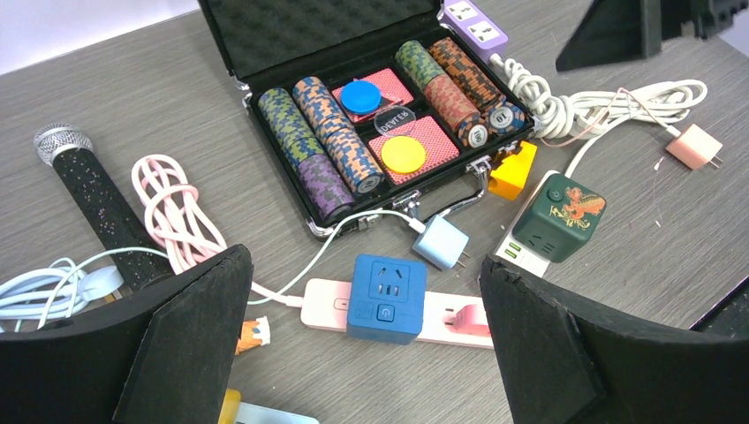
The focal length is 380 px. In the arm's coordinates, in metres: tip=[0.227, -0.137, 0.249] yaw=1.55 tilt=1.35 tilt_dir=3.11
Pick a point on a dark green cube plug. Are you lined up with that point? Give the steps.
Dark green cube plug: at (555, 227)
Where the gripper would land if lowered vertically: (361, 337)
Error right in the image ≈ 0.168 m
Error up in the image ≈ 0.090 m
Image right, in the arm's axes = (cos(yaw), sin(yaw)) = (cos(1.55), sin(1.55)) = (0.021, 1.000)
Image up, in the arm's axes = (-sin(yaw), cos(yaw)) = (-1.000, 0.021)
Move = error right · image right + error up · image up = 0.168 · (0.021, 1.000) + 0.090 · (-1.000, 0.021) = (-0.086, 0.170) m
New position = tip + move = (0.227, -0.137) + (-0.086, 0.170) = (0.141, 0.033) m
Length of the move = √((-0.086)² + 0.170²) = 0.191 m
Lined up (within 0.02 m)? 0.191 ≥ 0.02, so no
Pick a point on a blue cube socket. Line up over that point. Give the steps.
Blue cube socket: at (389, 284)
Where the gripper would land if lowered vertically: (361, 337)
Error right in the image ≈ 0.021 m
Error up in the image ≈ 0.037 m
Image right, in the arm's axes = (cos(yaw), sin(yaw)) = (cos(1.55), sin(1.55)) = (0.021, 1.000)
Image up, in the arm's axes = (-sin(yaw), cos(yaw)) = (-1.000, 0.021)
Move = error right · image right + error up · image up = 0.021 · (0.021, 1.000) + 0.037 · (-1.000, 0.021) = (-0.037, 0.022) m
New position = tip + move = (0.227, -0.137) + (-0.037, 0.022) = (0.190, -0.115) m
Length of the move = √((-0.037)² + 0.022²) = 0.043 m
Lined up already (within 0.02 m)? 0.043 ≥ 0.02, so no
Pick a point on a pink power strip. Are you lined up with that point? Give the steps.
Pink power strip: at (456, 326)
Where the gripper would land if lowered vertically: (361, 337)
Error right in the image ≈ 0.083 m
Error up in the image ≈ 0.013 m
Image right, in the arm's axes = (cos(yaw), sin(yaw)) = (cos(1.55), sin(1.55)) = (0.021, 1.000)
Image up, in the arm's axes = (-sin(yaw), cos(yaw)) = (-1.000, 0.021)
Move = error right · image right + error up · image up = 0.083 · (0.021, 1.000) + 0.013 · (-1.000, 0.021) = (-0.011, 0.083) m
New position = tip + move = (0.227, -0.137) + (-0.011, 0.083) = (0.216, -0.054) m
Length of the move = √((-0.011)² + 0.083²) = 0.084 m
Lined up (within 0.02 m)? 0.084 ≥ 0.02, so no
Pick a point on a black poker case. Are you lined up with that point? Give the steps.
Black poker case: at (287, 40)
Where the gripper would land if lowered vertically: (361, 337)
Error right in the image ≈ -0.094 m
Error up in the image ≈ 0.342 m
Image right, in the arm's axes = (cos(yaw), sin(yaw)) = (cos(1.55), sin(1.55)) = (0.021, 1.000)
Image up, in the arm's axes = (-sin(yaw), cos(yaw)) = (-1.000, 0.021)
Move = error right · image right + error up · image up = -0.094 · (0.021, 1.000) + 0.342 · (-1.000, 0.021) = (-0.344, -0.087) m
New position = tip + move = (0.227, -0.137) + (-0.344, -0.087) = (-0.117, -0.224) m
Length of the move = √((-0.344)² + (-0.087)²) = 0.355 m
Lined up (within 0.02 m)? 0.355 ≥ 0.02, so no
